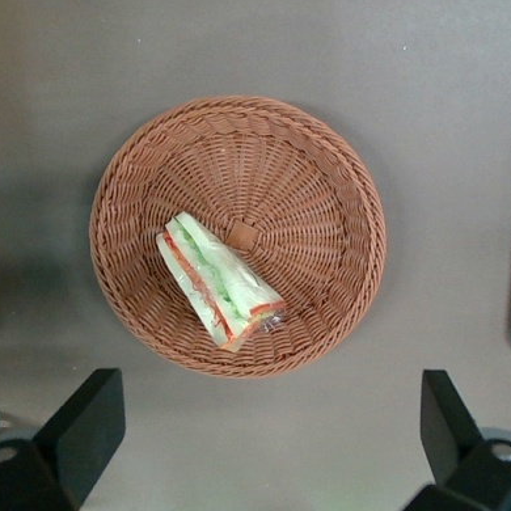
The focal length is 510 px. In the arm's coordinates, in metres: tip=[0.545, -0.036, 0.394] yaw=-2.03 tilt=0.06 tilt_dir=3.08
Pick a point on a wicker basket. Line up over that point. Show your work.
Wicker basket: at (324, 174)
Where the gripper would land: (292, 185)
Gap right in the image ≈ 0.034 m
Gap up in the image ≈ 0.011 m
Image right, in the arm's axes = (cos(yaw), sin(yaw)) = (cos(-2.03), sin(-2.03)) = (-0.443, -0.896)
Image up, in the arm's axes = (-sin(yaw), cos(yaw)) = (0.896, -0.443)
Move = gap right × image right + gap up × image up = 0.034 × (-0.443, -0.896) + 0.011 × (0.896, -0.443) = (-0.005, -0.035) m
Goal = tip + move = (0.545, -0.036) + (-0.005, -0.035) = (0.540, -0.071) m
Distance to move = √((-0.005)² + (-0.035)²) = 0.035 m
Lined up before moving (within 0.02 m)? 0.035 ≥ 0.02, so no
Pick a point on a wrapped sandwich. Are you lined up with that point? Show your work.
Wrapped sandwich: at (219, 282)
Where the gripper would land: (292, 185)
Gap right in the image ≈ -0.069 m
Gap up in the image ≈ -0.079 m
Image right, in the arm's axes = (cos(yaw), sin(yaw)) = (cos(-2.03), sin(-2.03)) = (-0.443, -0.896)
Image up, in the arm's axes = (-sin(yaw), cos(yaw)) = (0.896, -0.443)
Move = gap right × image right + gap up × image up = -0.069 × (-0.443, -0.896) + (-0.079) × (0.896, -0.443) = (-0.040, 0.097) m
Goal = tip + move = (0.545, -0.036) + (-0.040, 0.097) = (0.505, 0.061) m
Distance to move = √((-0.040)² + 0.097²) = 0.105 m
Lined up (within 0.02 m)? 0.105 ≥ 0.02, so no
